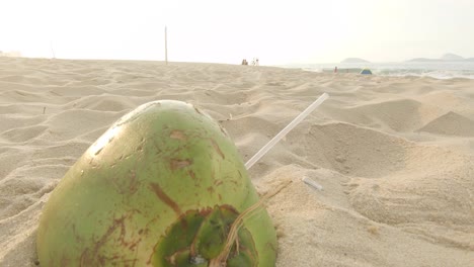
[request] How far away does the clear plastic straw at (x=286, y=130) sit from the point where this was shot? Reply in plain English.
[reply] Along the camera's viewing axis, the clear plastic straw at (x=286, y=130) is 439 millimetres out.
